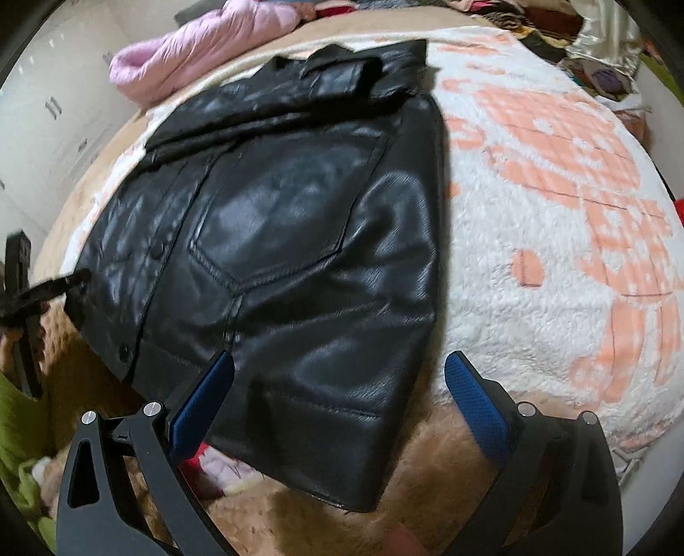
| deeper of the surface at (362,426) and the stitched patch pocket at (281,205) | stitched patch pocket at (281,205) |
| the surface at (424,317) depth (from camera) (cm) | 11.2 |
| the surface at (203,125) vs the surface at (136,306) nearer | surface at (136,306) |
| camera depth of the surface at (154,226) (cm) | 20.6 |
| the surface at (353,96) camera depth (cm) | 19.6 |
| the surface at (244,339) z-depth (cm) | 13.3 |
